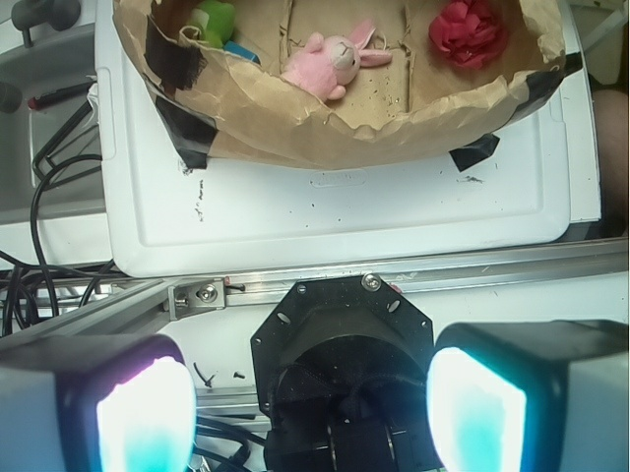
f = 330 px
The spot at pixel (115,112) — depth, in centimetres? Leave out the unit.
27.6
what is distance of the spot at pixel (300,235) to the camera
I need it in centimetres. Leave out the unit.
28.0
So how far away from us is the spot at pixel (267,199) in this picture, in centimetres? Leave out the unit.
28.1
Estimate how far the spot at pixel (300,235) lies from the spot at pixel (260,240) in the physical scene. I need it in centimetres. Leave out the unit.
3.5
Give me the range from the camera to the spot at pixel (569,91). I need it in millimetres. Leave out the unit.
271
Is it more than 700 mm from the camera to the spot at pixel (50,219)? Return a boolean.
False
